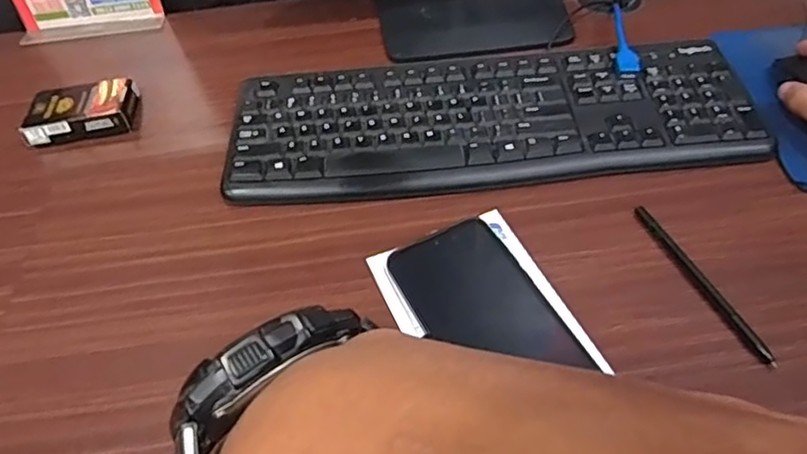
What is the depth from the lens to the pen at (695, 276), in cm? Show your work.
Opposite edges: (635, 208), (774, 367)
Actual span parallel to the image plane ≈ 14.3 cm
Apparent span = √((774 - 635)² + (367 - 208)²) = 211 px
Focal length ≈ 630 px
Depth = focal length · actual span / apparent span = 630 · 14.3 / 211 = 42.7 cm
